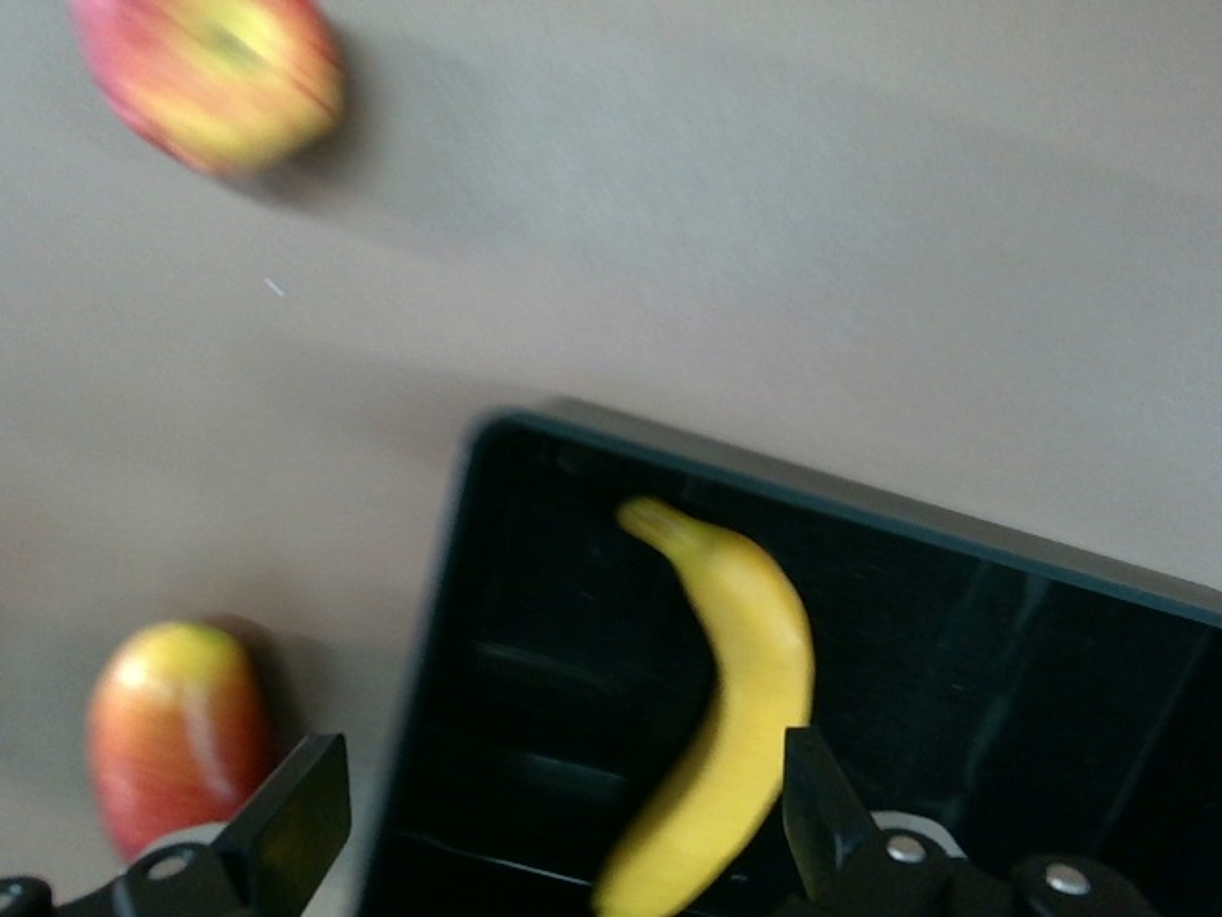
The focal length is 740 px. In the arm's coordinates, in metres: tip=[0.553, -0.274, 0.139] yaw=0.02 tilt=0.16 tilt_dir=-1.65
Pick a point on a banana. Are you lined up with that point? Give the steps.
Banana: at (707, 810)
Spot straight below the gripper: (597, 528)
Offset right in the image ≈ 0.044 m
Offset up in the image ≈ -0.107 m
Image right, in the arm's axes = (cos(yaw), sin(yaw)) = (cos(0.02), sin(0.02)) = (1.000, 0.020)
Image up, in the arm's axes = (-sin(yaw), cos(yaw)) = (-0.020, 1.000)
Move = offset right × image right + offset up × image up = 0.044 × (1.000, 0.020) + (-0.107) × (-0.020, 1.000) = (0.046, -0.106) m
Target = tip + move = (0.553, -0.274) + (0.046, -0.106) = (0.599, -0.380) m
Length of the move = √(0.046² + (-0.106)²) = 0.116 m
Lined up (within 0.02 m)? 0.116 ≥ 0.02, so no
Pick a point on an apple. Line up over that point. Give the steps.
Apple: at (226, 85)
Spot straight below the gripper: (597, 528)
Offset right in the image ≈ -0.121 m
Offset up in the image ≈ 0.166 m
Image right, in the arm's axes = (cos(yaw), sin(yaw)) = (cos(0.02), sin(0.02)) = (1.000, 0.020)
Image up, in the arm's axes = (-sin(yaw), cos(yaw)) = (-0.020, 1.000)
Move = offset right × image right + offset up × image up = -0.121 × (1.000, 0.020) + 0.166 × (-0.020, 1.000) = (-0.124, 0.164) m
Target = tip + move = (0.553, -0.274) + (-0.124, 0.164) = (0.429, -0.110) m
Length of the move = √((-0.124)² + 0.164²) = 0.206 m
Lined up before the move (within 0.02 m)? 0.206 ≥ 0.02, so no
